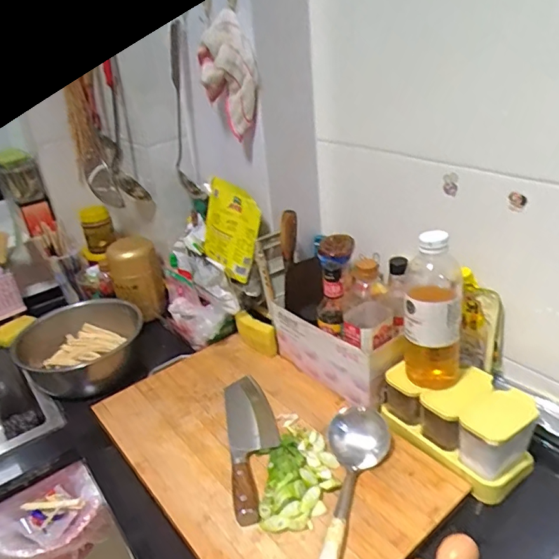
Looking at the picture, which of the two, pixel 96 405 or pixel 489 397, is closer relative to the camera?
pixel 489 397

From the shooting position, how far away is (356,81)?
919 millimetres

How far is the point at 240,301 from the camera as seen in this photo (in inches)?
39.23

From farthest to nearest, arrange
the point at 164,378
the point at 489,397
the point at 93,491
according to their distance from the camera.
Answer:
the point at 164,378
the point at 93,491
the point at 489,397

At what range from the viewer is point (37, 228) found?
1102 millimetres

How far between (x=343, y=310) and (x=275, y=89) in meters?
0.411

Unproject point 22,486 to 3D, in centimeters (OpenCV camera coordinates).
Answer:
(-40.7, 32.7, 77.7)

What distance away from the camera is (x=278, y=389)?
2.948 ft

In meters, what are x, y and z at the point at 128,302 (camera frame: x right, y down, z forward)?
(-0.317, 0.047, 1.030)

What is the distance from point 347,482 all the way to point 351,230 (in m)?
0.502

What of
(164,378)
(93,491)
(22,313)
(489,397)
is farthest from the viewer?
(22,313)

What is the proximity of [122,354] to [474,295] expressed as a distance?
0.624m

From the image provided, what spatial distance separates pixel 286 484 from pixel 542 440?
1.280 feet

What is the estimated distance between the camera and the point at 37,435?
0.856 meters

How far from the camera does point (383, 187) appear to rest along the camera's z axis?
3.283ft

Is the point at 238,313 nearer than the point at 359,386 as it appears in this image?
No

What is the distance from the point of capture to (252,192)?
0.883 metres

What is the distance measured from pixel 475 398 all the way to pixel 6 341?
0.956m

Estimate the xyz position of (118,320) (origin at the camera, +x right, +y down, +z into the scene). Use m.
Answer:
(-0.335, 0.085, 1.020)

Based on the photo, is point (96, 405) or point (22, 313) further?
point (22, 313)

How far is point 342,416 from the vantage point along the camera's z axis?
0.730 m

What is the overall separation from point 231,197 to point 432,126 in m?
0.417

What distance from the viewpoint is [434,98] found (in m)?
0.953
